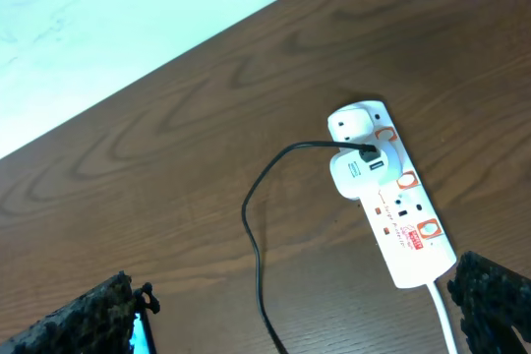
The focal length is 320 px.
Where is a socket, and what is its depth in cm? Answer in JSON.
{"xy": [396, 211], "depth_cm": 33.7}
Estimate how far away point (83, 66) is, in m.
0.472
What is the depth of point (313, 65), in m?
0.430
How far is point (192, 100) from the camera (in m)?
0.490
